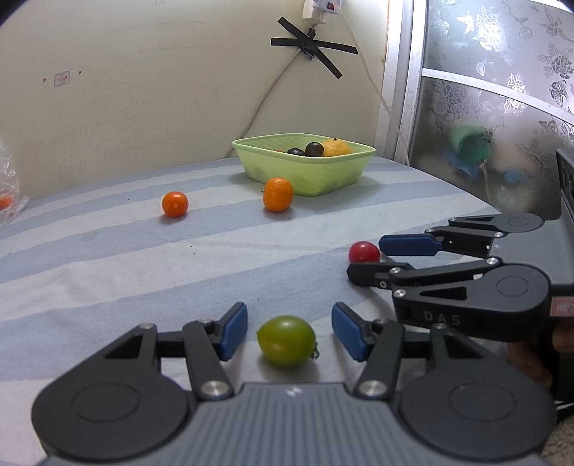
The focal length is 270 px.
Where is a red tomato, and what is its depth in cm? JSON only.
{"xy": [363, 251], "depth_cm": 20.2}
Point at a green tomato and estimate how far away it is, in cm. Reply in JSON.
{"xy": [286, 338], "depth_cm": 12.6}
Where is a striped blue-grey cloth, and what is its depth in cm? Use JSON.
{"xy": [92, 261], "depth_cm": 19.1}
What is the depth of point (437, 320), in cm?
11.4
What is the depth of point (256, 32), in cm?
39.8
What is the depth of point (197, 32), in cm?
34.9
